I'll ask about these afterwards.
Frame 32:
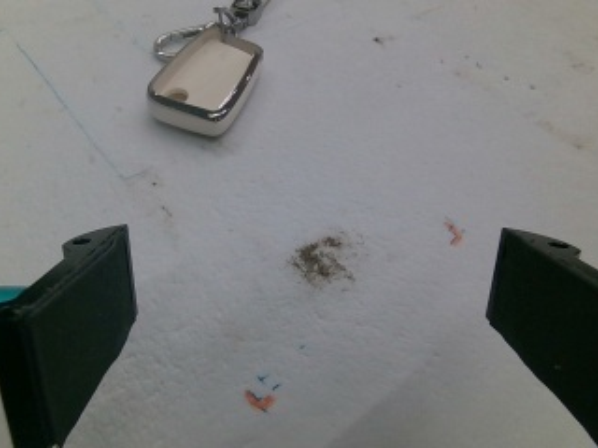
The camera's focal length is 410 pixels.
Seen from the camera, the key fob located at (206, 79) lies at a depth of 19.2 centimeters.
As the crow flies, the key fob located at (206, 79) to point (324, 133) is 6.2 centimeters.
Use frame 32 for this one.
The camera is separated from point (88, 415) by 11.4 centimeters.
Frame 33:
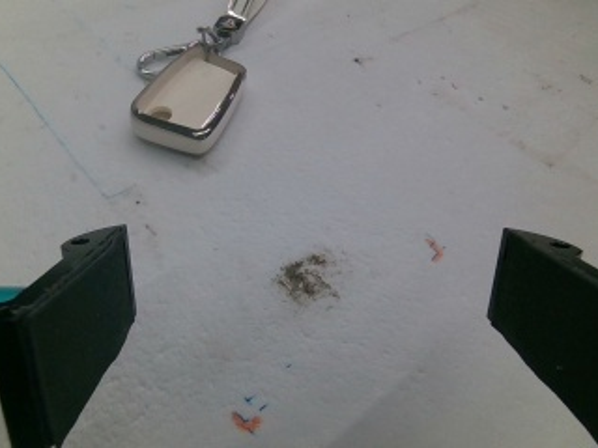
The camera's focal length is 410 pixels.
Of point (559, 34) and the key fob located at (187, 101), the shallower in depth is the key fob located at (187, 101).
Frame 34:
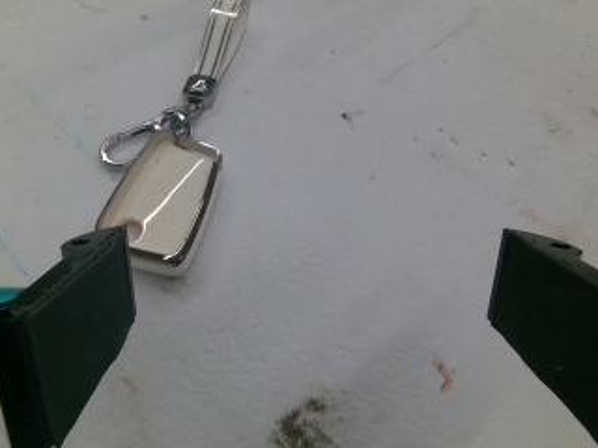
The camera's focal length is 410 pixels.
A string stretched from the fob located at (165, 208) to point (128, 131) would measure 5.8 centimeters.
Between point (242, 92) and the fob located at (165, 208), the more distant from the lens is point (242, 92).
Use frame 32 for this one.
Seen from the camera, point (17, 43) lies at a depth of 21.4 centimeters.
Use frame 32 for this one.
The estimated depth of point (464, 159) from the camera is 19.2 centimeters.
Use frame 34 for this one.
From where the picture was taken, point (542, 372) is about 8.5 centimeters away.
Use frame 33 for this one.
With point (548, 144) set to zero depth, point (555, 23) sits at 10.0 centimeters.
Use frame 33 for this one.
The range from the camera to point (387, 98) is 23.1 centimeters.
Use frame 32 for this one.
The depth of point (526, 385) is 13.4 centimeters.
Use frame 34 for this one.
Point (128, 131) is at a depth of 19.9 centimeters.
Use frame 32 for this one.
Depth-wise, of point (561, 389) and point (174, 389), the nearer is point (561, 389).
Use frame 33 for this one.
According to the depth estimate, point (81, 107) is 19.5 centimeters from the camera.
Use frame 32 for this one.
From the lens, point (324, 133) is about 19.3 centimeters away.
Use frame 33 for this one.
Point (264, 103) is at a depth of 21.4 centimeters.
